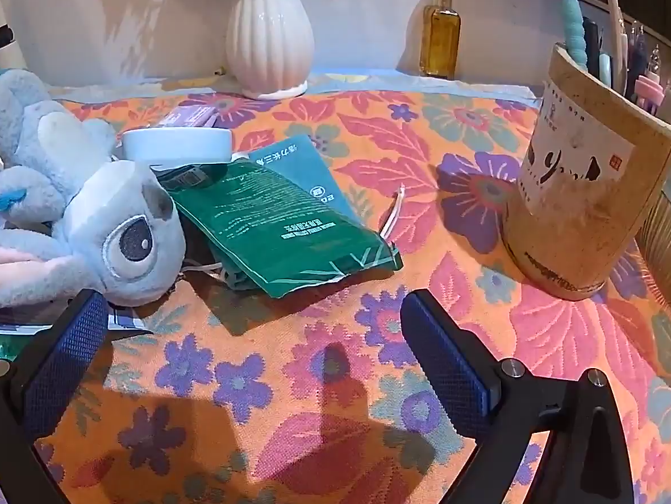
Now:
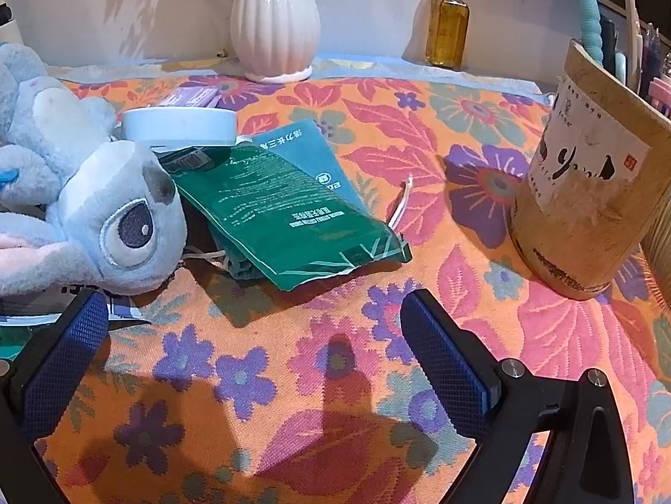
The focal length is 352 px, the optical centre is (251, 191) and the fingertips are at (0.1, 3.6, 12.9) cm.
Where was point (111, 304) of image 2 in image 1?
[115, 314]
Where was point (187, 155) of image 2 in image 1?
[185, 172]
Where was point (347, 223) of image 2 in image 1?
[338, 233]
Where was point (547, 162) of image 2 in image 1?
[535, 167]
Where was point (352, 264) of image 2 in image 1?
[342, 273]
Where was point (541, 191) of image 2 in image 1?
[530, 196]
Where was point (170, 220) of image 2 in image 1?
[168, 235]
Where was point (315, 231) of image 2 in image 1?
[306, 242]
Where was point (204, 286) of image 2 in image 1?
[204, 297]
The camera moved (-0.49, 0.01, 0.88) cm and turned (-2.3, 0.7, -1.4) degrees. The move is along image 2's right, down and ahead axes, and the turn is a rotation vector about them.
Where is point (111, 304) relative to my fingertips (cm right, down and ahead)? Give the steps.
In image 1: (115, 314)
Lens distortion: too large to triangulate
Estimated depth ≈ 14.8 cm
Right of the camera ≈ -6.5 cm
Down from the camera ≈ 5.2 cm
Offset = (right, down, depth) − fingertips = (-6.5, 5.2, 14.8) − (0.1, 3.6, 12.9) = (-6.6, 1.6, 1.9) cm
Would closing now pinch that exact spot? no
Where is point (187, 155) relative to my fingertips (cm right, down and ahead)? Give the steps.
In image 1: (185, 172)
Lens distortion: small
With the camera's turn undone = (185, 172) rotated by (2.3, -0.7, 1.4) degrees = (181, 156)
Disparity in x = 181 − 187 = -6 px, too small to triangulate
Estimated depth ≈ 20.9 cm
Right of the camera = (x − centre x) × depth ÷ focal length = (187 − 251) × 20.9 ÷ 352 = -3.8 cm
Down from the camera = (y − centre y) × depth ÷ focal length = (155 − 191) × 20.9 ÷ 352 = -2.1 cm
Offset = (right, down, depth) − fingertips = (-3.8, -2.1, 20.9) − (0.1, 3.6, 12.9) = (-3.9, -5.7, 8.0) cm
Would closing now pinch that exact spot? no
